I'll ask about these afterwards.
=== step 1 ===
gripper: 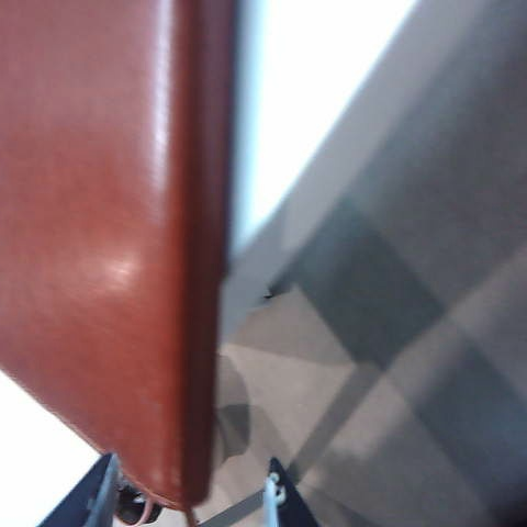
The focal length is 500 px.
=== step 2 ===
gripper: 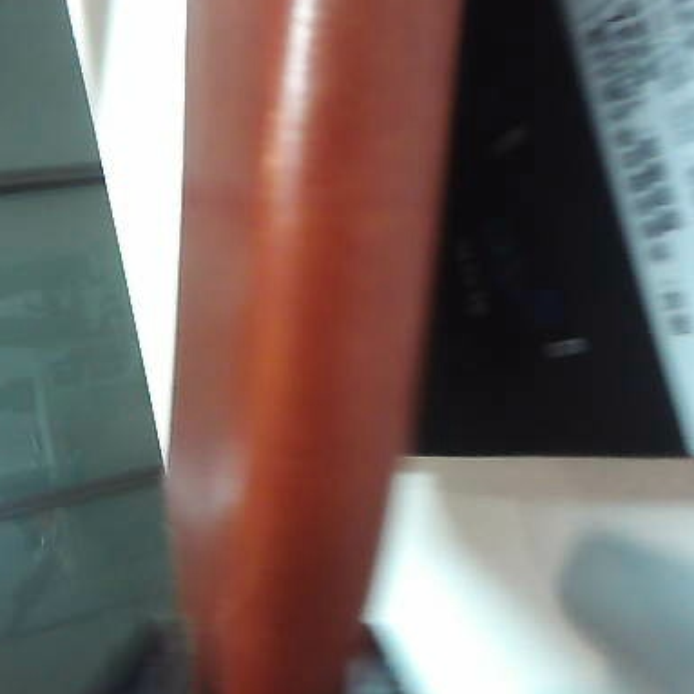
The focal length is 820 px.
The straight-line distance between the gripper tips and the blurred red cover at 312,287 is 39mm.
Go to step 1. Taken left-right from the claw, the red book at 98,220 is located 31mm left.
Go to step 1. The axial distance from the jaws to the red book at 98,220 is 64mm.
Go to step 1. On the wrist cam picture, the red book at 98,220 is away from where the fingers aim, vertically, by 18mm up.
